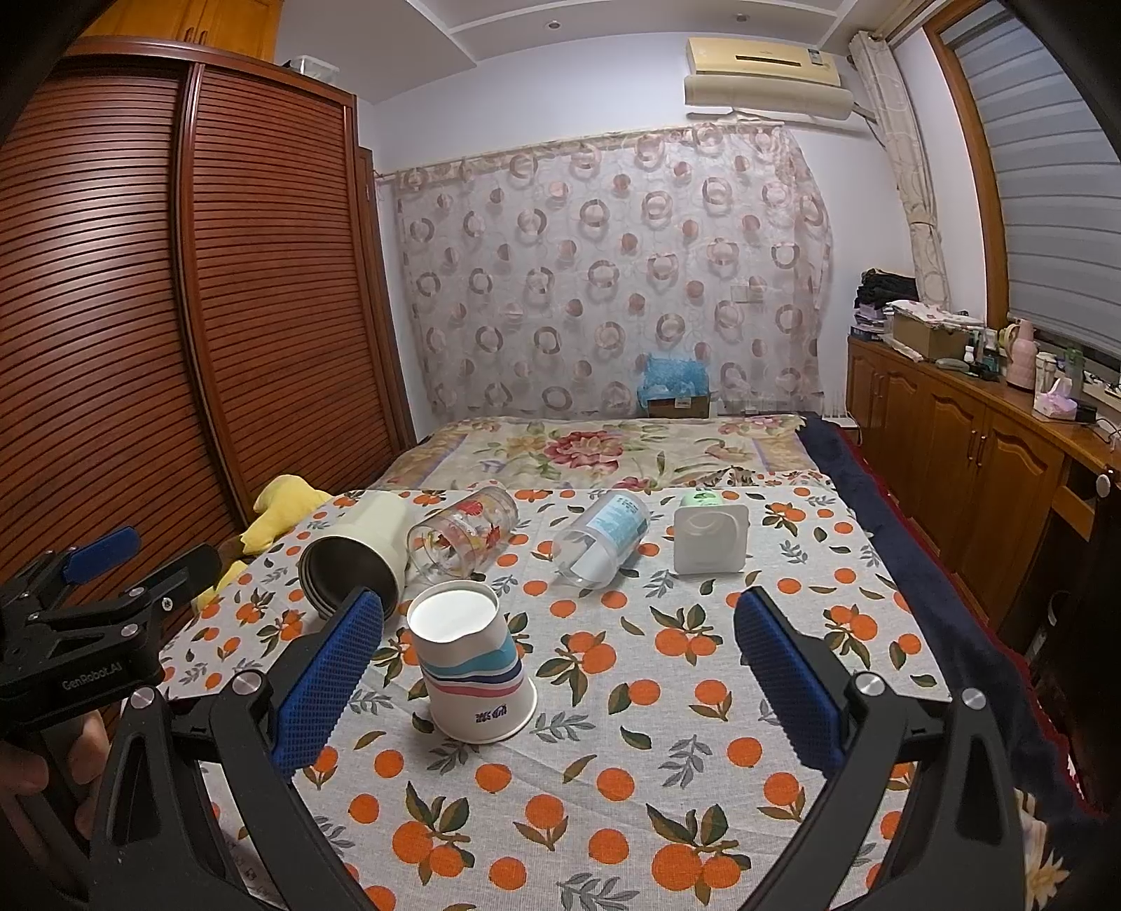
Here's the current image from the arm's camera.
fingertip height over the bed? About 14.8 centimeters
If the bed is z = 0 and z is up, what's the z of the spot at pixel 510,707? About 2.2 centimeters
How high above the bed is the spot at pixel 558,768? About 0.0 centimeters
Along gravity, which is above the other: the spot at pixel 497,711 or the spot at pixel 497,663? The spot at pixel 497,663
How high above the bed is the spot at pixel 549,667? About 0.0 centimeters
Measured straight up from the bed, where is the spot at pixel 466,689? About 4.8 centimeters
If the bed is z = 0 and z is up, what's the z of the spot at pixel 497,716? About 2.1 centimeters
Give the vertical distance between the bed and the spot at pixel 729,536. About 3.4 centimeters
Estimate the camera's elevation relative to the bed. About 23.3 centimeters
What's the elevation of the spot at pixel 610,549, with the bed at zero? About 4.0 centimeters
